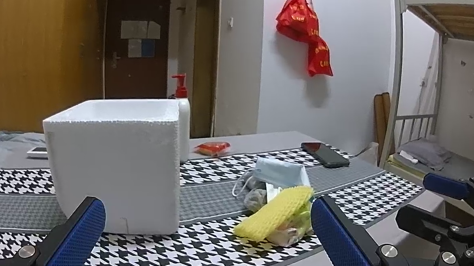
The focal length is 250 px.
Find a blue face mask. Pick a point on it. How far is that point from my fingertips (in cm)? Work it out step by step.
Where the fingertips would meet: pixel (206, 190), depth: about 13.1 cm
Blue face mask: pixel (285, 175), depth: about 41.7 cm
Forward = object depth - fingertip depth = 41.7 - 13.1 = 28.6 cm
Right of the fingertips: about 13.7 cm
Down from the fingertips: about 5.3 cm
Distance = sqrt(forward^2 + right^2 + down^2) = sqrt(28.6^2 + 13.7^2 + 5.3^2) = 32.2 cm
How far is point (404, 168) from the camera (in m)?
1.186
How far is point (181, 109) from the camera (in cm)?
54.8
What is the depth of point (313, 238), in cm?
30.7
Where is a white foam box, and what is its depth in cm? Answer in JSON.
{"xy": [114, 151], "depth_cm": 28.6}
